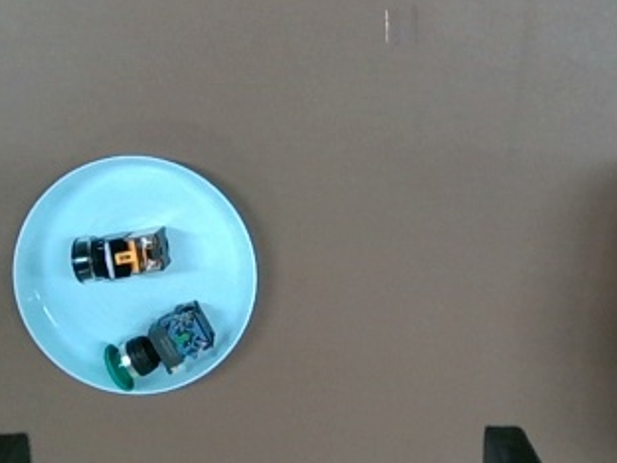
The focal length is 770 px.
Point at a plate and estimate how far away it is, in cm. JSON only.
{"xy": [68, 224], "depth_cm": 59.9}
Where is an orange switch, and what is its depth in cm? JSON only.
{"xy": [125, 256], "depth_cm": 56.6}
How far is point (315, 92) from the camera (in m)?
0.593
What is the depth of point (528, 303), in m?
0.610
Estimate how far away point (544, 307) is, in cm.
61.0
